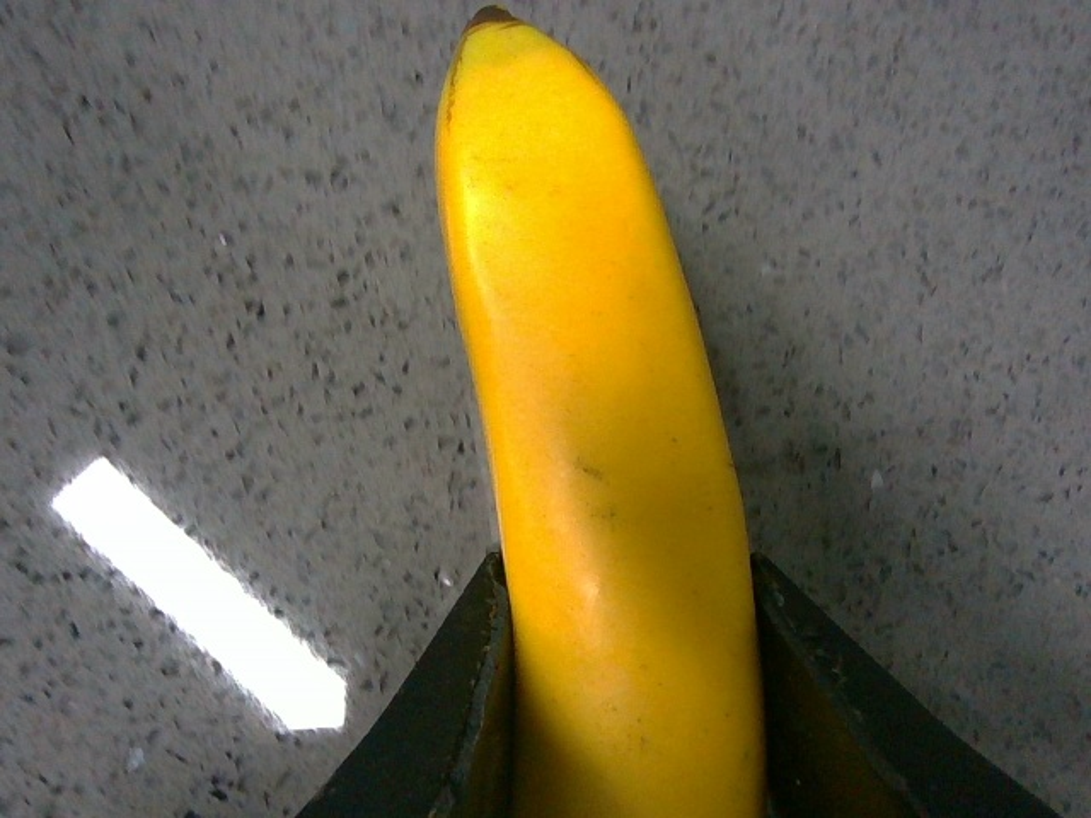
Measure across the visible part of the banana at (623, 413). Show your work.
True span ≈ 3.0 cm
Endpoints: (485, 430), (718, 402)
Span in pixels = sqrt((718 - 485)^2 + (430 - 402)^2) = 235 px
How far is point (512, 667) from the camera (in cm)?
8.1
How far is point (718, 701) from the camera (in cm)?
7.6
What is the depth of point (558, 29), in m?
0.14
